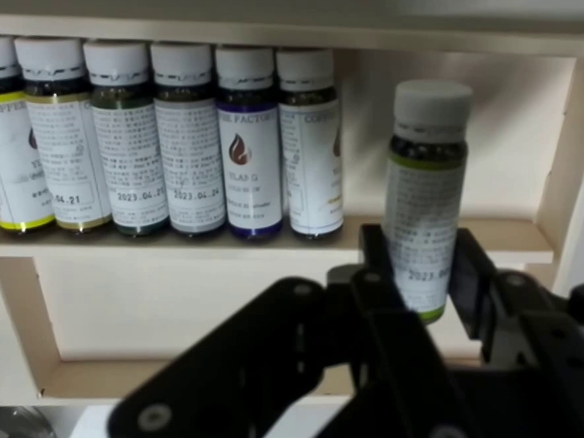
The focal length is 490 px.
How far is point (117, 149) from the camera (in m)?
0.189
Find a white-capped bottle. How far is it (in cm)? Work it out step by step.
Location: (184, 98)
Endpoints: (181, 44), (196, 235)
Apparent size = √((196 - 181)² + (235 - 44)²) = 192 px
True size ≈ 7.8 cm
Distance = focal length × true size / apparent size = 490 × 7.8 / 192 = 19.9 cm
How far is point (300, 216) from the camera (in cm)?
20.5
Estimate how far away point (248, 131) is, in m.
0.186
